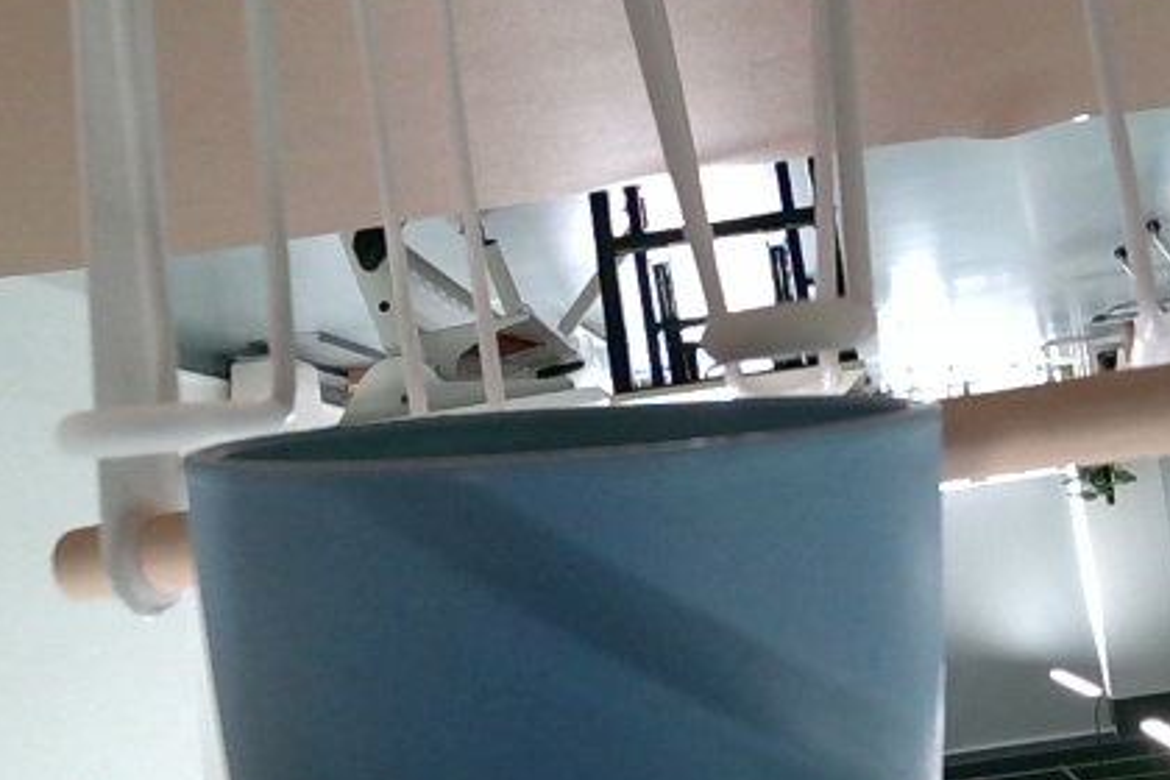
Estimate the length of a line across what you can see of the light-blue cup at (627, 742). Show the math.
Physical size ≈ 6.6 cm
Edge pixels: (227, 751), (940, 736)
Size in pixels = √((940 - 227)² + (751 - 736)²) = 713 px
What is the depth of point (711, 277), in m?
0.180
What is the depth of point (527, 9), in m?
0.358
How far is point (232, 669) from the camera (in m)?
0.094
